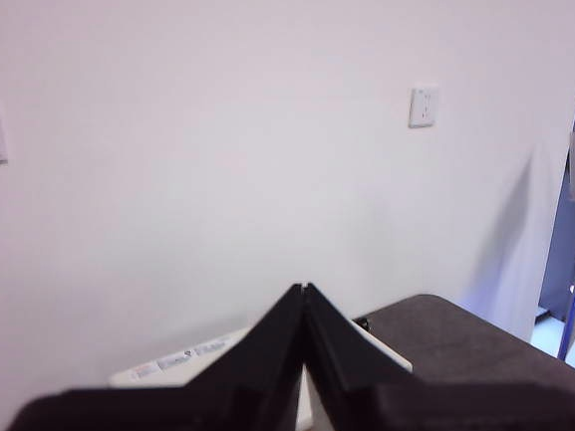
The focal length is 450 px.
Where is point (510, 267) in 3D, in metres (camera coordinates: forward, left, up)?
(1.523, -0.759, -0.176)

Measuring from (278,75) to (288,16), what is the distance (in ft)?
0.345

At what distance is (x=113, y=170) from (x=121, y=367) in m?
0.357

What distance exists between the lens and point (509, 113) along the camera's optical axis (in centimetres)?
128.5

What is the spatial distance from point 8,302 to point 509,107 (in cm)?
128.1

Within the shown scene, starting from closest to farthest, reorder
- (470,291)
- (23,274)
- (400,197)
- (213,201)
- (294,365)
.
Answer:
1. (294,365)
2. (23,274)
3. (213,201)
4. (400,197)
5. (470,291)

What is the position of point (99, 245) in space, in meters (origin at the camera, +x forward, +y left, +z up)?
(0.749, 0.305, -0.048)

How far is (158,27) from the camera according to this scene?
710mm

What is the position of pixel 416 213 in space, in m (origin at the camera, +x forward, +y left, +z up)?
(1.167, -0.335, 0.005)

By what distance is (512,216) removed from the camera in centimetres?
144.3

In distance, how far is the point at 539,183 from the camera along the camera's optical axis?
4.872 feet

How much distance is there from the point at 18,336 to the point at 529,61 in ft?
4.559

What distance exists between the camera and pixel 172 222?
80.7 centimetres

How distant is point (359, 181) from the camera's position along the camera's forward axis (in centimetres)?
102.8

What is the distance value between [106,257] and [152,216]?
0.324 ft

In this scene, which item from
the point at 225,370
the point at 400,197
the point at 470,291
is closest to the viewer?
the point at 225,370

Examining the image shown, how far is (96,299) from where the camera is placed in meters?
0.769

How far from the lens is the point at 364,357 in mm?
87

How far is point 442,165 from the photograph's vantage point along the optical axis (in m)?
1.178

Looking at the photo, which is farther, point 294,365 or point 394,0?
point 394,0

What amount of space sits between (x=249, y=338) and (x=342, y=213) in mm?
938

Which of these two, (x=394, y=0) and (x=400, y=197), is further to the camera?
(x=400, y=197)

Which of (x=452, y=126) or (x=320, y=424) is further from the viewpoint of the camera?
(x=452, y=126)
